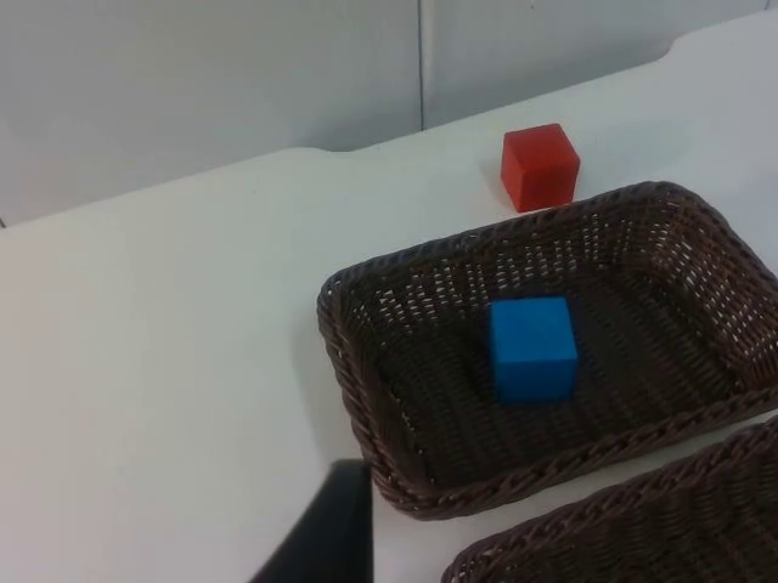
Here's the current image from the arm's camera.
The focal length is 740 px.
For a person standing where the camera is and facing the same way, which hand, right or left, is nearer to the red cube at x=540, y=167? Answer: Right
If the photo is rotated 90 degrees clockwise, which ends up farther left: the blue cube at x=533, y=347 or the red cube at x=540, y=167? Answer: The blue cube
